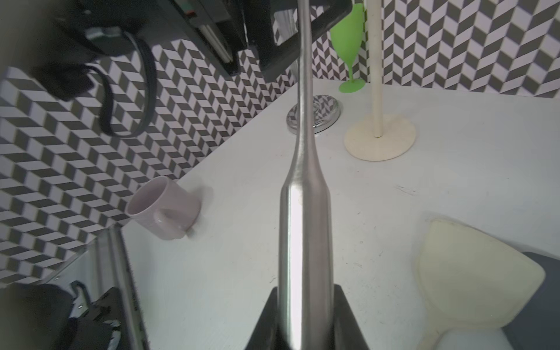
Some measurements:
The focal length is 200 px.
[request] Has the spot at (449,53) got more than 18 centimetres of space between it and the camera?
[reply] Yes.
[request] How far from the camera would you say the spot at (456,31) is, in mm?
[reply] 377 millimetres.
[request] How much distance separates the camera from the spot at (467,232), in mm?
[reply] 250 millimetres.
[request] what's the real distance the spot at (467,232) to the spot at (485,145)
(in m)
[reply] 0.169 metres.
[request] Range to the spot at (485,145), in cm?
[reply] 32.5 centimetres.
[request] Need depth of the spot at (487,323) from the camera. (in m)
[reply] 0.194 metres.
